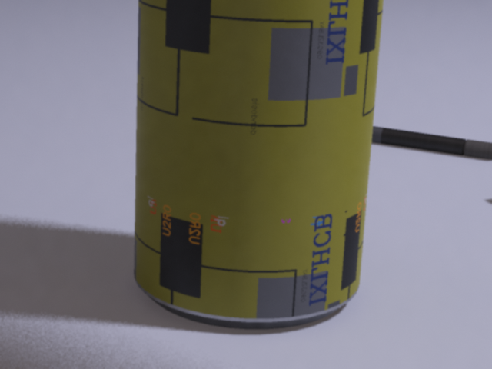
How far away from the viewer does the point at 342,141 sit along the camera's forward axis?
0.277 m

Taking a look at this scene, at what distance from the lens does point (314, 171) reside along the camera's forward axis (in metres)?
0.274

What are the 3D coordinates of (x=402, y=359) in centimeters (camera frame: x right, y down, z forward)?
(4.0, 4.5, 27.4)

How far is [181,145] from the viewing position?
0.274 m

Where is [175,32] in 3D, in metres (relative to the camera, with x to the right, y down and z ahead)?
(-0.018, -0.038, 0.267)

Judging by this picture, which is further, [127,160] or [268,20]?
[127,160]

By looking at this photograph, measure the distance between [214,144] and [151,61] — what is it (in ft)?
0.094

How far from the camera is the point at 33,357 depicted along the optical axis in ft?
0.872

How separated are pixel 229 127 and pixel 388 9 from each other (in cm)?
67.9

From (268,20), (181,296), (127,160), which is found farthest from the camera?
(127,160)

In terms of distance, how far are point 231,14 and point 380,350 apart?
9.5 cm

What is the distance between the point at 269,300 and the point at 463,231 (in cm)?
11.6

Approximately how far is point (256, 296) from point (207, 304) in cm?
1.3

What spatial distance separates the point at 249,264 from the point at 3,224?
0.378ft

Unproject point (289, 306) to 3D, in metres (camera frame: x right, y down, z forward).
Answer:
(0.012, 0.032, 0.283)

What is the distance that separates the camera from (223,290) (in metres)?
0.280

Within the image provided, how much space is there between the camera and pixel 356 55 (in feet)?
0.893

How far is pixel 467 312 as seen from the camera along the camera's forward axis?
1.001 feet

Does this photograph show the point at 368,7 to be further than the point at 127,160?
No

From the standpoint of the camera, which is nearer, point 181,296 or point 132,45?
point 181,296

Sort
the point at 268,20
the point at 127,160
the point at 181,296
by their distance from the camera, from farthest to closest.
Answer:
the point at 127,160 → the point at 181,296 → the point at 268,20

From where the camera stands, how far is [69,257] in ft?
1.086

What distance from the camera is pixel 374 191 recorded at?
412mm
